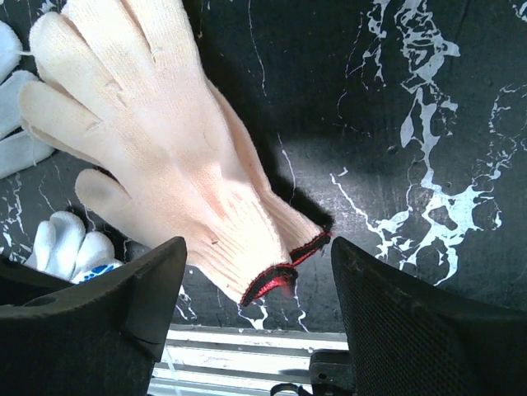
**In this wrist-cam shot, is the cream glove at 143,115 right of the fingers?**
no

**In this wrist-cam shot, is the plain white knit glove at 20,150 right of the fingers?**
no

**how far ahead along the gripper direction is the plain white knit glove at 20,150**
10.0 centimetres

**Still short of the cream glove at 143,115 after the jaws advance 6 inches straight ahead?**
no

